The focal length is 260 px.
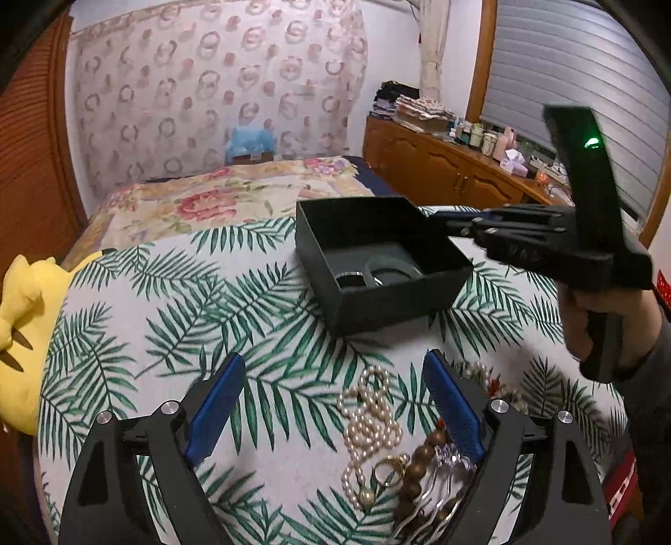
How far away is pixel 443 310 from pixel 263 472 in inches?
8.26

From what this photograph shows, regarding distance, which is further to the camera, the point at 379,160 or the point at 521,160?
the point at 379,160

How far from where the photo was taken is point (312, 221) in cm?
25.9

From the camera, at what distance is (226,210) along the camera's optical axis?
0.901 m

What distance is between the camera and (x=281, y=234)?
0.980ft

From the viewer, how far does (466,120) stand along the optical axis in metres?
1.411

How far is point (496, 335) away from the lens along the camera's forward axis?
223 millimetres

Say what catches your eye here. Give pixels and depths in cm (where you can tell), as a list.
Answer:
- box (399,294): 18.6 cm
- cloth (175,294): 21.6 cm
- gold ring (388,465)
- yellow plush toy (21,318)

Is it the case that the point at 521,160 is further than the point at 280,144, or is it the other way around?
the point at 280,144

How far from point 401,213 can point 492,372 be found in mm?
198

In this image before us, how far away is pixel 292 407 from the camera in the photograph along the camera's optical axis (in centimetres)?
16.1

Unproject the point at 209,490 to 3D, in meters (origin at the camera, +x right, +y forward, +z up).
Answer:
(-0.078, 0.108, -0.128)

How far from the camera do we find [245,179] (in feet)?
3.662

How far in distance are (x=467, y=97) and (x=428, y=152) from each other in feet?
2.171

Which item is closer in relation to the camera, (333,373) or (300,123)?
(333,373)

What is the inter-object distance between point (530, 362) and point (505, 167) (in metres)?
1.296

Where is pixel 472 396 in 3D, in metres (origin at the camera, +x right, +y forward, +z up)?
(0.049, 0.077, -0.040)

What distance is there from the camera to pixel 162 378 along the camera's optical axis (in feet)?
0.514
